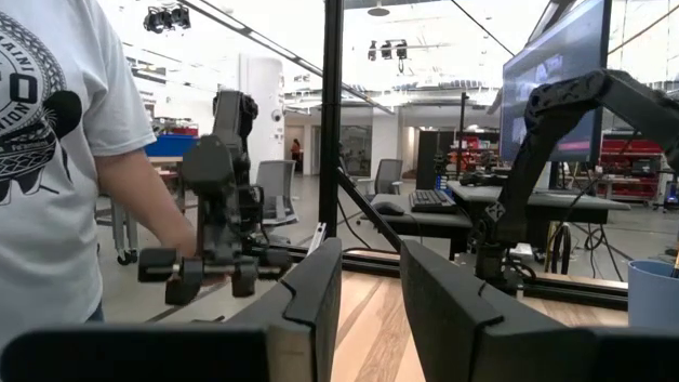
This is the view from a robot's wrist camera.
Input: What's the camera depth reading for point (584, 254)? In m, please. Round it. Tell me briefly.
Output: Seen from the camera, point (584, 254) lies at a depth of 3.7 m.
Input: Length of the straight line joining the person at (52, 159) and point (584, 254)? In m, please. Round it. Tell me briefly.
Output: Going straight from the person at (52, 159) to point (584, 254) covers 4.4 m.
Input: What's the 3D distance point (133, 30) to point (261, 47)? In m, please. Round it. Tell me briefly.
Output: As the crow flies, point (133, 30) to point (261, 47) is 1.5 m.
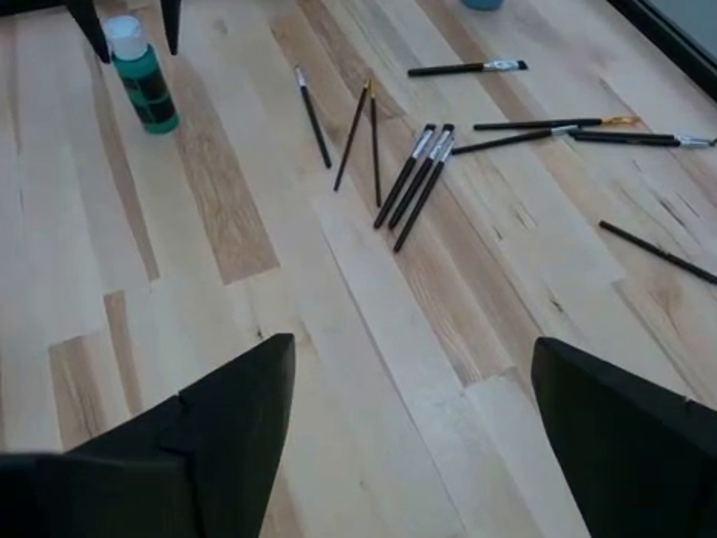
Input: What's the camera depth reading for the bottle at (142, 83)? In m, please. Round it. Tell me briefly.
Output: Seen from the camera, the bottle at (142, 83) lies at a depth of 0.4 m.
Input: Length of the straight line joining point (523, 373) and the bottle at (142, 83)? In m, please. Round it. Tell me briefly.
Output: Going straight from point (523, 373) to the bottle at (142, 83) covers 0.4 m.
Input: What's the 3D distance point (171, 43) to point (55, 424)? In m, please. Round it. Tell me briefly.
Output: As the crow flies, point (171, 43) to point (55, 424) is 0.3 m.
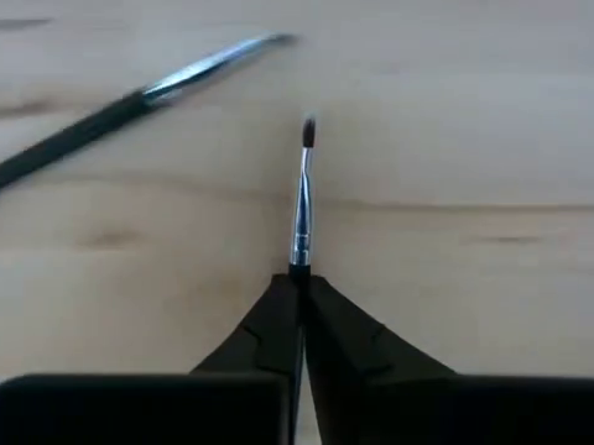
Input: What's the camera depth reading for point (108, 350)? In m, please. Round it. Tell me briefly.
Output: Seen from the camera, point (108, 350) lies at a depth of 0.1 m.
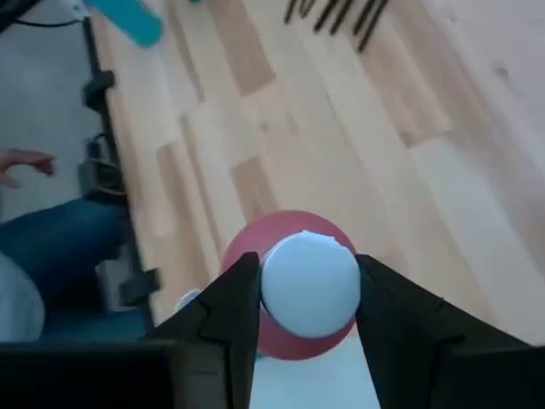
Input: What's the camera depth reading for the white cap at (305, 282)? In m, please. Round it. Tell me briefly.
Output: Seen from the camera, the white cap at (305, 282) lies at a depth of 0.1 m.
